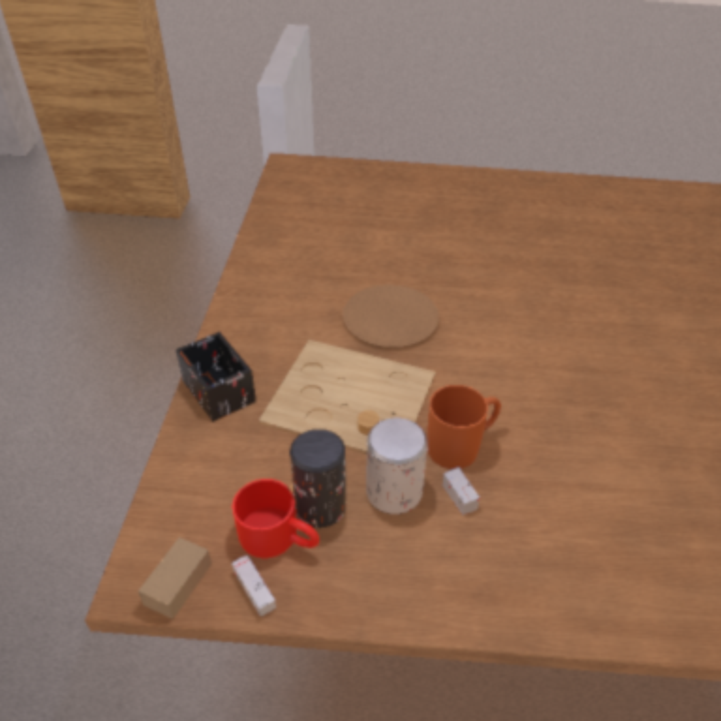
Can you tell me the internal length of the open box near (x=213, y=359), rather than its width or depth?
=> 0.088 metres
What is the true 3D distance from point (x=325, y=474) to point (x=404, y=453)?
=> 0.098 metres
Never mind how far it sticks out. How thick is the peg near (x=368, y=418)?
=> 0.031 metres
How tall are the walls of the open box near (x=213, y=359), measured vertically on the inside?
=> 0.060 metres
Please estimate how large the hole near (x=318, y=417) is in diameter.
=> 0.038 metres
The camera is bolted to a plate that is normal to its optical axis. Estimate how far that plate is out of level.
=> 46 degrees
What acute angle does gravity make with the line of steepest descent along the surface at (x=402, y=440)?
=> 90 degrees
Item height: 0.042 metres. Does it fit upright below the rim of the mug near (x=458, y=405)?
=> yep
